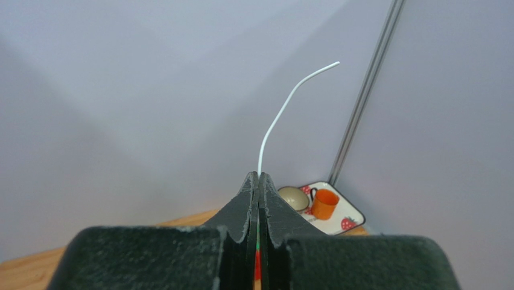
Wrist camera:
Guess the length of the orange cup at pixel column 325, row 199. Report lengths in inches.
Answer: Approx. 4.5 inches
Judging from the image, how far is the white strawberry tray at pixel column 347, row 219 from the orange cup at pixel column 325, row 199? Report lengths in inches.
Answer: Approx. 4.6 inches
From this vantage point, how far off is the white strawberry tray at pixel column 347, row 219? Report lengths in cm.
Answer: Approx. 101.5 centimetres
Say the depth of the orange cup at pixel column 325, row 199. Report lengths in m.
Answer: Approx. 1.009 metres
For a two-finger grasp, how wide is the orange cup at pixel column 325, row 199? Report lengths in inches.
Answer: Approx. 3.2 inches
